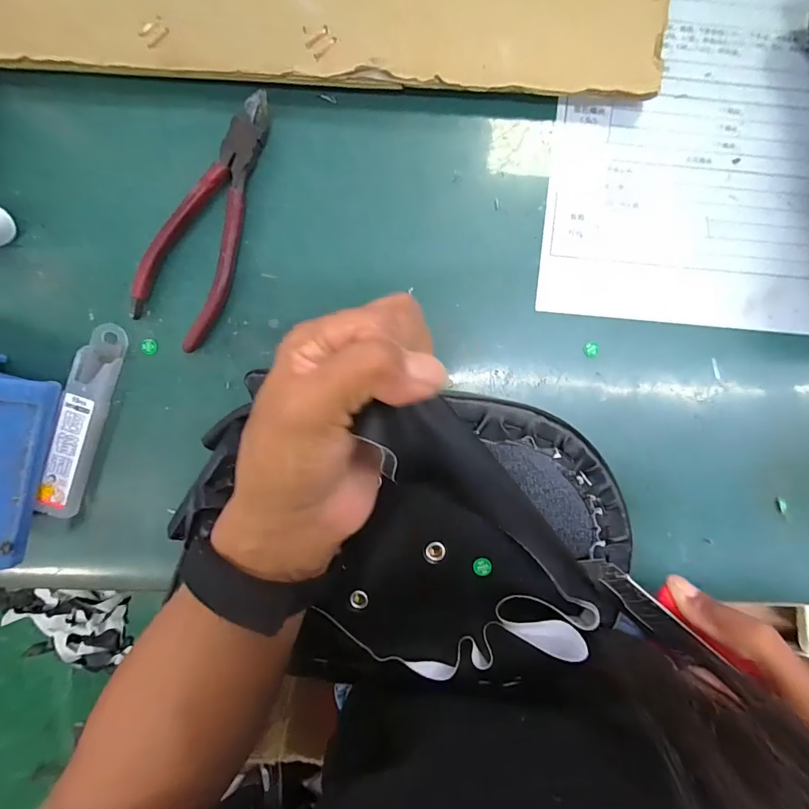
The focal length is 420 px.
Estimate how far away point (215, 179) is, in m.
0.256
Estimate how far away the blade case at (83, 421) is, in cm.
27.1
